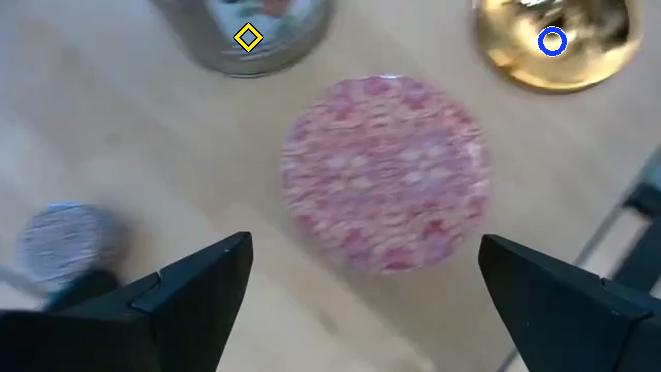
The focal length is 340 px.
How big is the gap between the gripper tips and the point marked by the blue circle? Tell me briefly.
The gap is 12.2cm.
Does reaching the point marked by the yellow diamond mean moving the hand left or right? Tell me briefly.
It's left for the point marked by the yellow diamond.
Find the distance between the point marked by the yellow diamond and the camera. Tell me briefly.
I'd say 12.6cm.
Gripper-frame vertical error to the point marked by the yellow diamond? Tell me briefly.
It's 6.6cm up.
